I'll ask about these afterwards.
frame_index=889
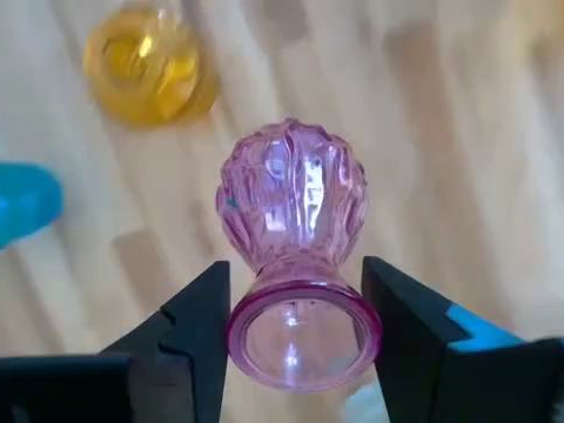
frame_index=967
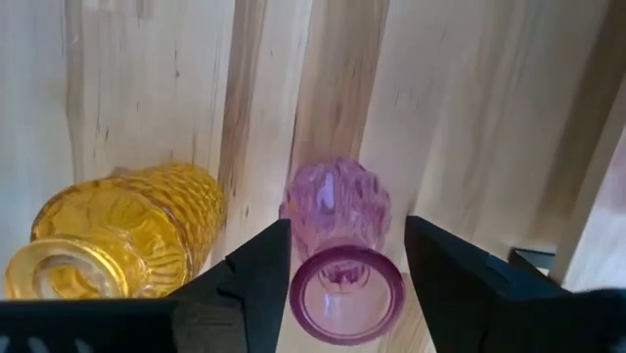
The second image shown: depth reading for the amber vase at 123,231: 12.7cm
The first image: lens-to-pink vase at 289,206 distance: 12.1cm
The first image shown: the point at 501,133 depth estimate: 29.3cm
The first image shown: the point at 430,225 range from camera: 30.7cm
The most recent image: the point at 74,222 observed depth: 12.4cm
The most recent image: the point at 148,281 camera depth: 13.1cm
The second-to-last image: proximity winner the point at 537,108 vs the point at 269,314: the point at 269,314
